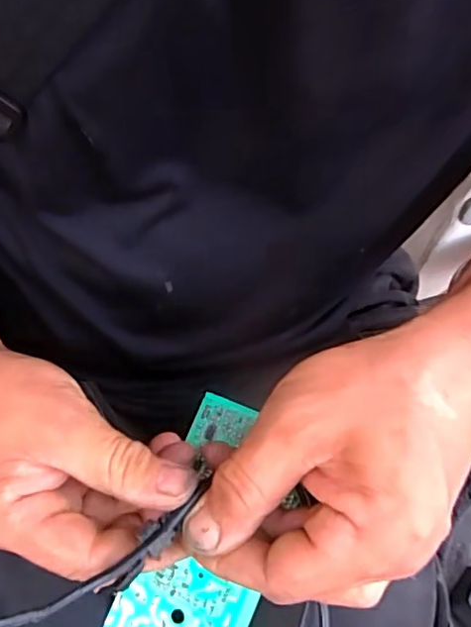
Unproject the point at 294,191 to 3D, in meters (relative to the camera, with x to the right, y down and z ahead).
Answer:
(0.023, -0.053, 0.274)

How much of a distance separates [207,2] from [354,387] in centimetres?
14.2

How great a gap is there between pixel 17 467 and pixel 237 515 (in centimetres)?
9.6

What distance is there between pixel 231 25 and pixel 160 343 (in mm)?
161

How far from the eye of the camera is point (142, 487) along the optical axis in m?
0.23

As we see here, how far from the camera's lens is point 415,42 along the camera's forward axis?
22.4cm

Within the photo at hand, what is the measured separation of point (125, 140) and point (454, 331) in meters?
0.15

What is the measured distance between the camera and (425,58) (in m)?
0.23

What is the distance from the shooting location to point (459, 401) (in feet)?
0.74

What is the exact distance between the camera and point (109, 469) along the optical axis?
235 mm

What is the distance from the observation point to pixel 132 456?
0.786 feet

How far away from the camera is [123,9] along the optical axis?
18.9 centimetres

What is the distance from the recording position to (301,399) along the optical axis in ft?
0.74

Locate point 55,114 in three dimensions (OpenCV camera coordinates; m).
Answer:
(-0.072, -0.076, 0.220)

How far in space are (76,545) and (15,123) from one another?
0.18 m

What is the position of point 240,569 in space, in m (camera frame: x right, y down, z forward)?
(0.001, 0.106, 0.224)

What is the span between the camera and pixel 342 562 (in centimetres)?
20.5

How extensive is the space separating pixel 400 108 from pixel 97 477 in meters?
0.19
